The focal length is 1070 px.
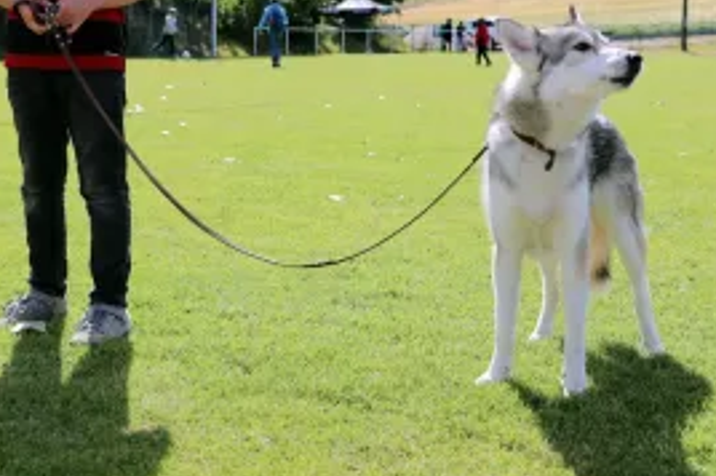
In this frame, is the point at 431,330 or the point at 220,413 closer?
the point at 220,413

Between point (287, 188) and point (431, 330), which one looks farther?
point (287, 188)

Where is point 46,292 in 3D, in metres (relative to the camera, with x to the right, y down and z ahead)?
(-1.52, 0.26, 5.43)

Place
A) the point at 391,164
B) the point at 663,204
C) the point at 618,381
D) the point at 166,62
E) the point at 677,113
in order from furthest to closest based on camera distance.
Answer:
the point at 166,62 > the point at 677,113 > the point at 391,164 > the point at 663,204 > the point at 618,381

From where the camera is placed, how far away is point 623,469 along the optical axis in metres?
3.69

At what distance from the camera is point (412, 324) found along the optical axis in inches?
209

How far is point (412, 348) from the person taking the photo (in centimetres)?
494

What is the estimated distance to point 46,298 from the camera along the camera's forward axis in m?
5.40

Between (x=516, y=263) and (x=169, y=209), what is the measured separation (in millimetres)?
4405

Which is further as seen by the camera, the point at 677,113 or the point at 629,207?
the point at 677,113

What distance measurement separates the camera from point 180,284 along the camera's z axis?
6.10 m

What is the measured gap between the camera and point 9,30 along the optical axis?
16.7 feet

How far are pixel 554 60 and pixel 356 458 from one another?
1744 millimetres

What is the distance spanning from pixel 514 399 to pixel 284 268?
2440mm

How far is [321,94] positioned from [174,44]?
19588 mm

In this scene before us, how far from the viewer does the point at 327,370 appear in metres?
4.66

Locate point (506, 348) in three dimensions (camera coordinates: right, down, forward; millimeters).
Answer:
(635, 469, 4570)

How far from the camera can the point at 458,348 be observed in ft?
16.3

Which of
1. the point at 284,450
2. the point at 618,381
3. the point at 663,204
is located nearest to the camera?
the point at 284,450

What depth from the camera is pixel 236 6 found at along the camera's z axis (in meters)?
49.6

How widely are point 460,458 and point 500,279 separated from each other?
990mm

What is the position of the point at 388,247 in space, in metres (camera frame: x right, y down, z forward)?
(0.21, 0.06, 7.07)

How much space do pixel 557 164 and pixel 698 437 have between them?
1.20 metres
